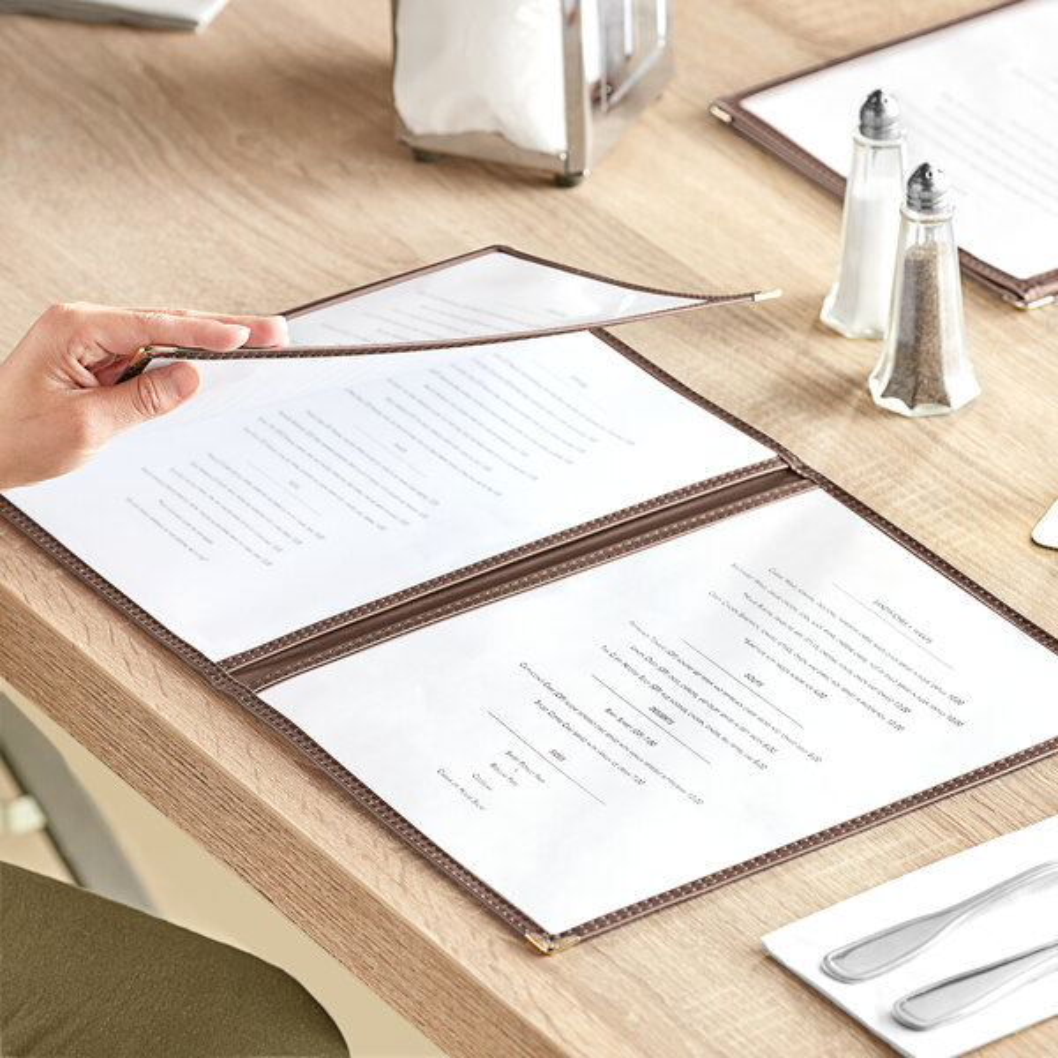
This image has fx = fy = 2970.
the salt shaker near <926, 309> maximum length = 95 mm
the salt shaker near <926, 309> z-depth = 1120 mm
